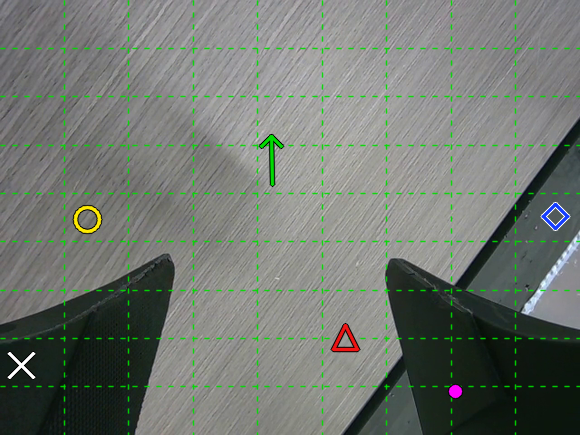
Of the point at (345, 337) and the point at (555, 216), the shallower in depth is the point at (345, 337).
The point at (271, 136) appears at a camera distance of twenty-two centimetres.
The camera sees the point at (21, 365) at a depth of six centimetres.
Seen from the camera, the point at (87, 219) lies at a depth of nineteen centimetres.
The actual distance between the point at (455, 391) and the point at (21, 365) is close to ten centimetres.
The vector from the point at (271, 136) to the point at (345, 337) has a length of eighteen centimetres.
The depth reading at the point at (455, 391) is nine centimetres.
